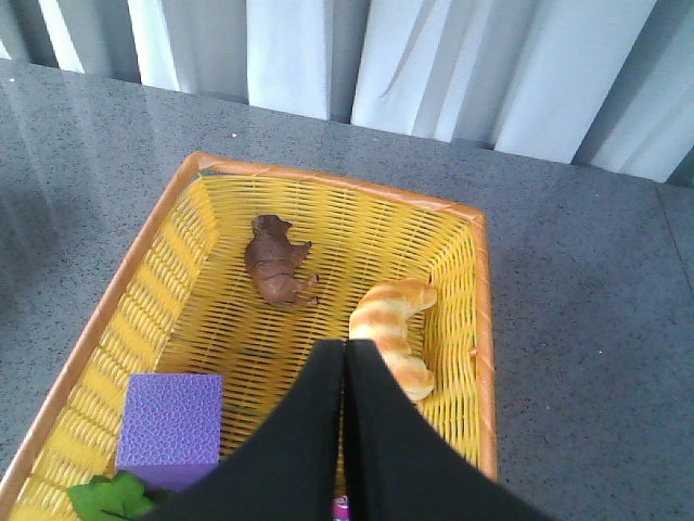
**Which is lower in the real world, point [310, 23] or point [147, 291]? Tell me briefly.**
Of point [310, 23] and point [147, 291], point [147, 291] is lower.

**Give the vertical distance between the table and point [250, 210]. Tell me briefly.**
Point [250, 210] is 3.5 cm above the table.

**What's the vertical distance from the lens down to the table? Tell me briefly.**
The camera is 41.8 cm above the table.

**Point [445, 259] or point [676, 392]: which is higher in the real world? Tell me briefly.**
The one that's higher is point [445, 259].

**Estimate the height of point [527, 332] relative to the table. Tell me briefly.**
Measured up from the table, point [527, 332] is at 0.0 cm.

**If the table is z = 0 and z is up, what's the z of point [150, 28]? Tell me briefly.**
Measured up from the table, point [150, 28] is at 8.1 cm.

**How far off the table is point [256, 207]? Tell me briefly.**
Measured up from the table, point [256, 207] is at 3.8 cm.

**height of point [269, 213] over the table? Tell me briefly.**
Measured up from the table, point [269, 213] is at 3.5 cm.

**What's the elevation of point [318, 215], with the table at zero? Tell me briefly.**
Measured up from the table, point [318, 215] is at 3.8 cm.

